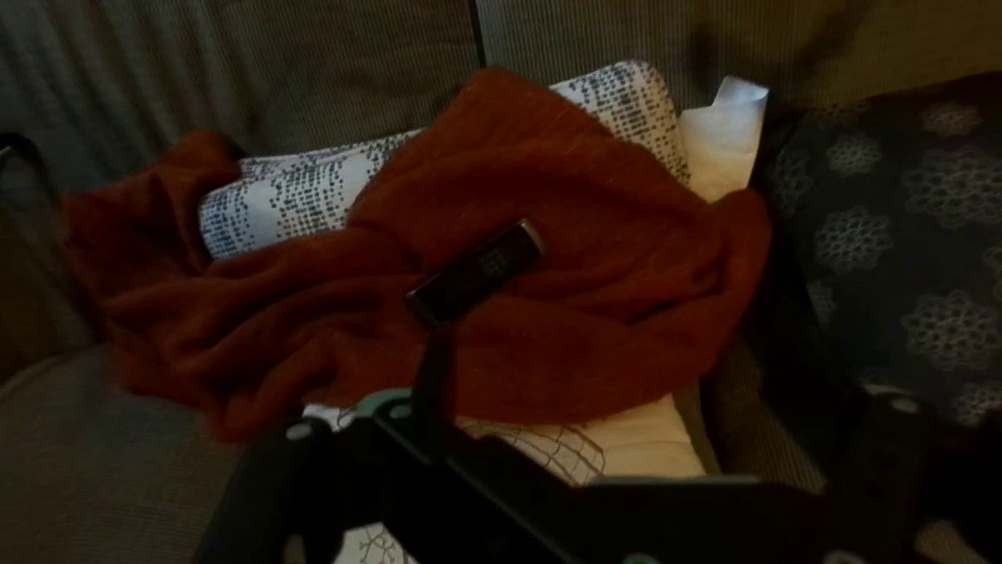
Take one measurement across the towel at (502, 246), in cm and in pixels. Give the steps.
Physical size ~ 85.9 cm
Edges: (73, 269), (769, 233)
Size in pixels = sqrt((769 - 73)**2 + (269 - 233)**2) = 697 px
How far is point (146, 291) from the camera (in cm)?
69.4
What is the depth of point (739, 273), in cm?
63.0
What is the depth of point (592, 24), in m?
0.67
